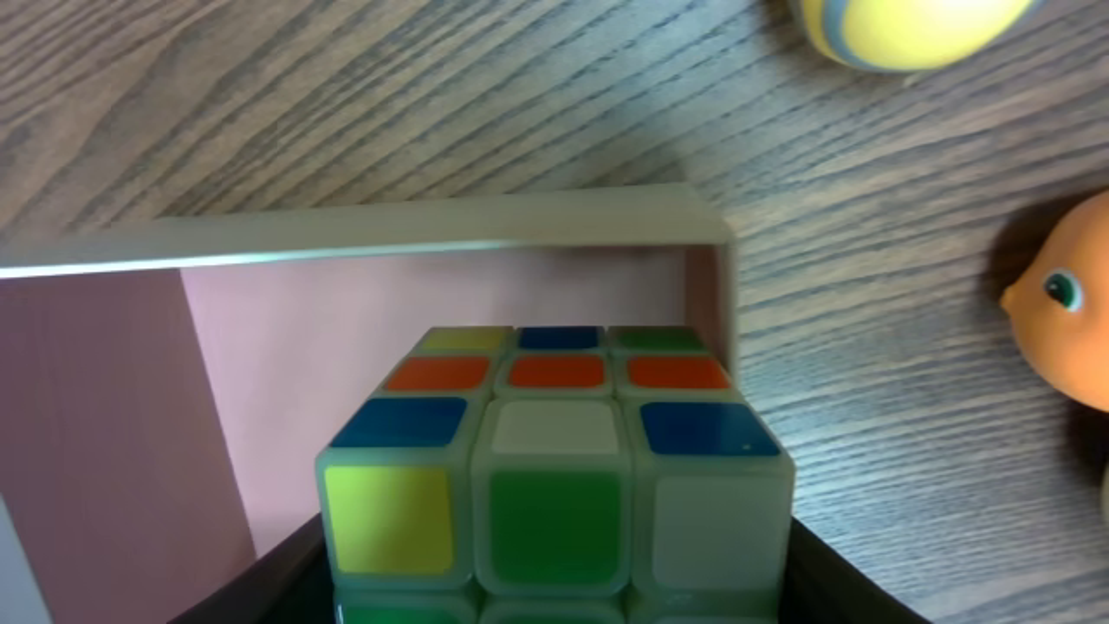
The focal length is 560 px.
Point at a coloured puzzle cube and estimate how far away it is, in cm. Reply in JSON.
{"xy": [551, 451], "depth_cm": 6.4}
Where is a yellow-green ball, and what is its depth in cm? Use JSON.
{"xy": [884, 35], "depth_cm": 12.1}
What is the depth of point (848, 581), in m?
0.061
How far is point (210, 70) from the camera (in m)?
0.189
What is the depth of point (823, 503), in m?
0.202
